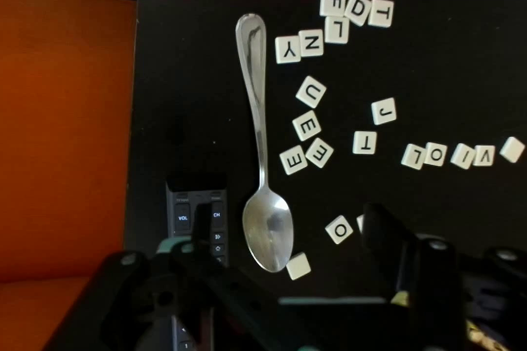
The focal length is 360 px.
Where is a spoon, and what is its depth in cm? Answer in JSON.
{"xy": [266, 218], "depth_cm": 28.1}
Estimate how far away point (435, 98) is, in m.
0.306
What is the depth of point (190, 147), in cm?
27.3
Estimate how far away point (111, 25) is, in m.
0.640
